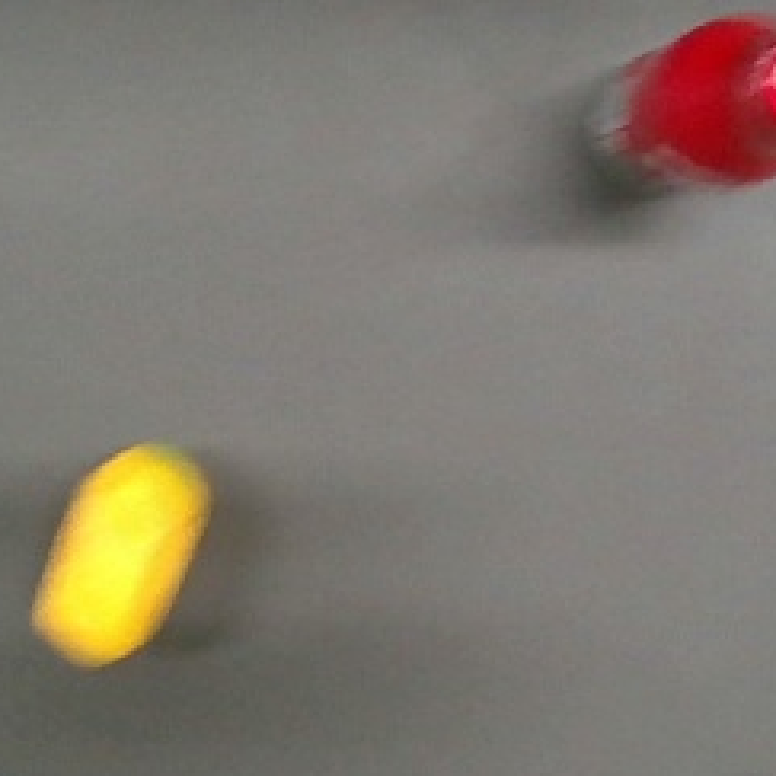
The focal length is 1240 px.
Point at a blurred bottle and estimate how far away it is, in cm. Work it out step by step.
Location: (732, 97)
Edges: (727, 17), (739, 186)
Apparent size = √((739 - 727)² + (186 - 17)²) = 169 px
Actual size ≈ 4.8 cm
Distance = focal length · actual size / apparent size = 1240 · 4.8 / 169 = 35.2 cm
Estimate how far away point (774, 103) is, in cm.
30.0
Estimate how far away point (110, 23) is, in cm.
45.7
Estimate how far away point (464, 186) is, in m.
0.475
